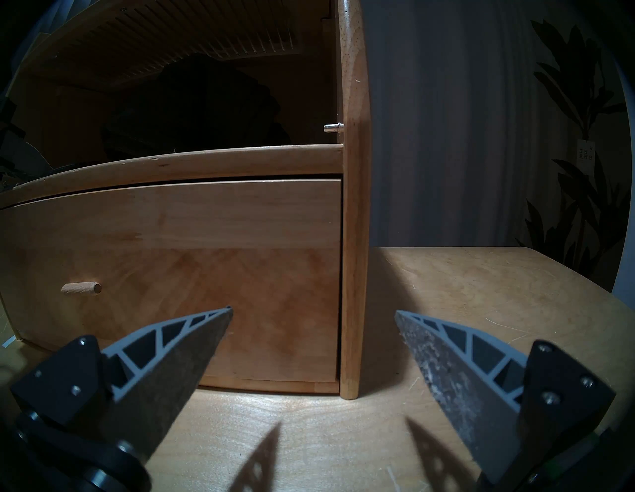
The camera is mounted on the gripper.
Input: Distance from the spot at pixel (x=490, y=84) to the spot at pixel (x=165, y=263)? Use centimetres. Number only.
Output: 124.7
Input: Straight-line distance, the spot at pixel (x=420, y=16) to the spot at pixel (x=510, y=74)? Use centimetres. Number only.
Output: 44.9
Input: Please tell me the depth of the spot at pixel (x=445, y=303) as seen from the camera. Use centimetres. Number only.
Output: 28.8
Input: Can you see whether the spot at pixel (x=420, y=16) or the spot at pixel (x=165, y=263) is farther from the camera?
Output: spot at pixel (x=420, y=16)
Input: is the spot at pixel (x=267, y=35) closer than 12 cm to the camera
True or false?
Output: False
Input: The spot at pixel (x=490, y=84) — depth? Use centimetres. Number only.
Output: 82.0
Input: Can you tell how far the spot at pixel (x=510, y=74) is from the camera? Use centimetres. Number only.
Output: 80.1
